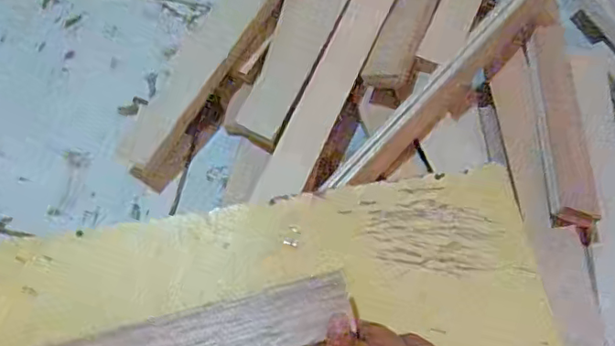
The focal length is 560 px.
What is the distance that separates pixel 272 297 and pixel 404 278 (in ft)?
0.320

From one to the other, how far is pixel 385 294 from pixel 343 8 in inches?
12.71

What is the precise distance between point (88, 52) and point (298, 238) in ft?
1.265

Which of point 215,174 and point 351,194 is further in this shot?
point 215,174

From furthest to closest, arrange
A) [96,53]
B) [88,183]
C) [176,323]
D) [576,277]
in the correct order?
[96,53] → [88,183] → [576,277] → [176,323]

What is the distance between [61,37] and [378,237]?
0.461 meters

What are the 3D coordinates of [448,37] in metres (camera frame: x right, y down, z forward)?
(0.146, -0.138, 0.575)

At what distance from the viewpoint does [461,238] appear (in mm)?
394

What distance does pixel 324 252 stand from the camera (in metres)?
0.394

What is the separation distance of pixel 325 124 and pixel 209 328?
259 mm

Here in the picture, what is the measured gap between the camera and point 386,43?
57.3 centimetres

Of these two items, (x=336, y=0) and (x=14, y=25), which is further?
(x=14, y=25)

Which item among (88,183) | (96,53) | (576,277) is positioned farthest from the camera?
(96,53)

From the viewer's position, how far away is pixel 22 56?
648mm

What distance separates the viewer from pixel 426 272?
15.20 inches

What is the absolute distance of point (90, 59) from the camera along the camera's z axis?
64.1 cm

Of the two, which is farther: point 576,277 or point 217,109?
point 217,109

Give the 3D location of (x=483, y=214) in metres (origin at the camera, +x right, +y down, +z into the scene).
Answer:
(0.129, 0.031, 0.401)

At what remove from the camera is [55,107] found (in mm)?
618

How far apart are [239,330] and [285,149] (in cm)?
23.0

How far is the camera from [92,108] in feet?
2.025

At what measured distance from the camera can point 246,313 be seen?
1.123 ft

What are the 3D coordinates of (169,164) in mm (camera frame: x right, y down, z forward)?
(-138, -8, 575)
